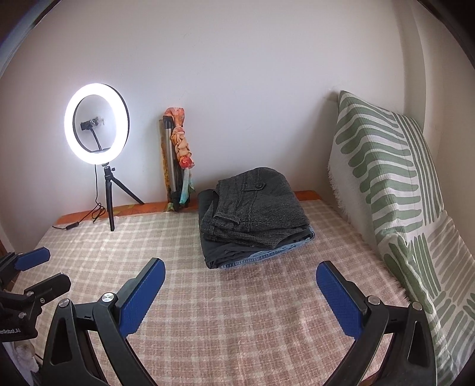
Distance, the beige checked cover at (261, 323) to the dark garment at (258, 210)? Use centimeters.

approx 22.9cm

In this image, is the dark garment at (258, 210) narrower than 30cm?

yes

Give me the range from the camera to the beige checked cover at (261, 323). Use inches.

It's 10.8in away.

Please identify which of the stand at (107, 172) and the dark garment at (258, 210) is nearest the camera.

Looks like the dark garment.

